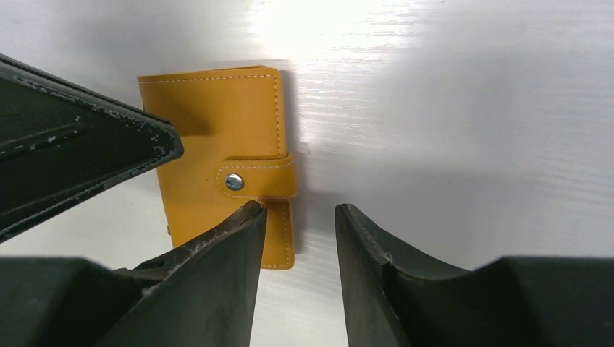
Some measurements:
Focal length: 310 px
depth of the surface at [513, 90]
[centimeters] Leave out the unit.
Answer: 12.5
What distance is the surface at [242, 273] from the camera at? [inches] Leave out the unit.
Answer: 4.3
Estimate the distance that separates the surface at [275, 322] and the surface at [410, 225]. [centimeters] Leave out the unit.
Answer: 11.0
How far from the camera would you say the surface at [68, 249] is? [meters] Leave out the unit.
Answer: 0.242
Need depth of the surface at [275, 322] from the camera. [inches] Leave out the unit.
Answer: 7.9
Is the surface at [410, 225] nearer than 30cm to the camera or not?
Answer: Yes.
